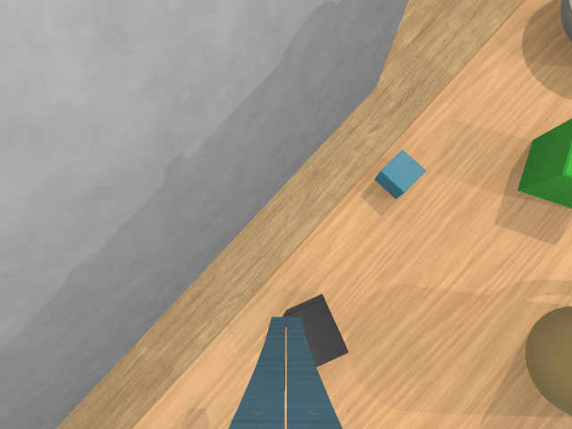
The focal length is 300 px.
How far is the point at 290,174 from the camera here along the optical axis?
3.132 ft

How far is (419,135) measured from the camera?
0.250 m

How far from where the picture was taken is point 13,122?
0.740ft

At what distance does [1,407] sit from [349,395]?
2.221ft

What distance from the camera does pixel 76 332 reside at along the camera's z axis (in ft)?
1.829

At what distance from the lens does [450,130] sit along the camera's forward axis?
24.8 centimetres

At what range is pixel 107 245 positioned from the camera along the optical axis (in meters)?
0.437

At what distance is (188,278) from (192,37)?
2.351ft

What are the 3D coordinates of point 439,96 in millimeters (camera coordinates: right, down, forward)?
(131, -100, 254)

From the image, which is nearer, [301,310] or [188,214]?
[301,310]

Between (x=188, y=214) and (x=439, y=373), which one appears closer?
(x=439, y=373)

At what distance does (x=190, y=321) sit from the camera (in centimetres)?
93.7

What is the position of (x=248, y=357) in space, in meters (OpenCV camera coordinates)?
(-0.030, 0.112, 0.233)

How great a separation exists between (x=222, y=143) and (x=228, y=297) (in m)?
0.595

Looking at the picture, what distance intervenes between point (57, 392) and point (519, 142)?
99.4 cm

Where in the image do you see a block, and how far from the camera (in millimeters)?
[399, 174], 222 millimeters

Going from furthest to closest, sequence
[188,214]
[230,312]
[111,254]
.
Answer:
[230,312] → [188,214] → [111,254]

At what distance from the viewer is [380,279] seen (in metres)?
0.234
